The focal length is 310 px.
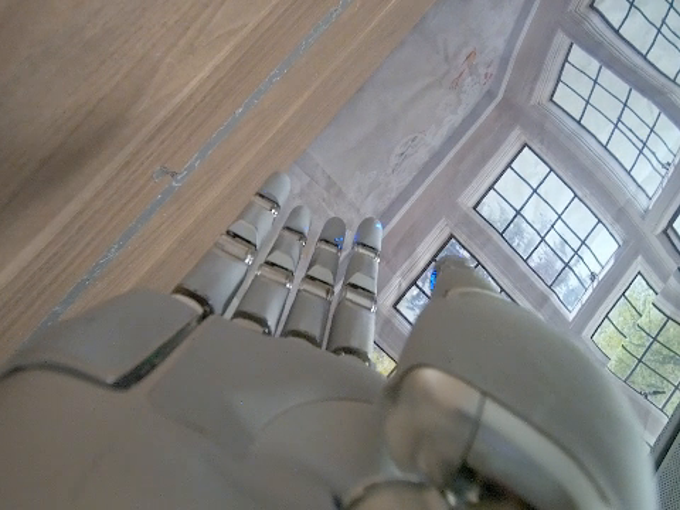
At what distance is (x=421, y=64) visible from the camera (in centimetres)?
65.7

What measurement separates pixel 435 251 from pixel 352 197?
0.580ft

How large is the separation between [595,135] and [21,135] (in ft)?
2.851

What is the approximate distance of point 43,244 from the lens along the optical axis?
0.198 m

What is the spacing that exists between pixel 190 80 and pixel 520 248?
0.601 meters

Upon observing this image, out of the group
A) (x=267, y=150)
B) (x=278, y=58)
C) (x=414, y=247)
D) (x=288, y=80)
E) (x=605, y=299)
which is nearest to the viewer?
(x=278, y=58)

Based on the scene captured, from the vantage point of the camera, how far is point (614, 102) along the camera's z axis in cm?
70.0

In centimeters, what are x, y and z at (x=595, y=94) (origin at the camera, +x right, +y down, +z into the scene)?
(52.2, -30.4, 69.9)

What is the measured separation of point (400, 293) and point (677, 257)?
600 millimetres

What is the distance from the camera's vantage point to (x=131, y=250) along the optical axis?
29.8 centimetres

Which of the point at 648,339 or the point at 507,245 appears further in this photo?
the point at 648,339

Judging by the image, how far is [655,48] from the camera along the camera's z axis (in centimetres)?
73.3

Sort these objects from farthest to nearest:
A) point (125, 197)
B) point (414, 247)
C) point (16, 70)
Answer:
point (414, 247) > point (125, 197) > point (16, 70)

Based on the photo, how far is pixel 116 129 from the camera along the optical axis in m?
0.190

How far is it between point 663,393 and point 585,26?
714 mm

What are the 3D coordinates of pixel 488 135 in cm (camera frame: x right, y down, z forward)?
(28.4, -21.4, 64.2)

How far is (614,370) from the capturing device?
675 mm

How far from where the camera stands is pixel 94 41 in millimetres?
146

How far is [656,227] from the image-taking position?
68.4 cm

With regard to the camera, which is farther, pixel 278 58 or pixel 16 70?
pixel 278 58

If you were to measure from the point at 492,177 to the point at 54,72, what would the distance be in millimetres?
644

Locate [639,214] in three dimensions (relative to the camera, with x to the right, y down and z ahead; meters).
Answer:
(0.593, -0.073, 0.676)

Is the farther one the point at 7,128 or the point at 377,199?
the point at 377,199
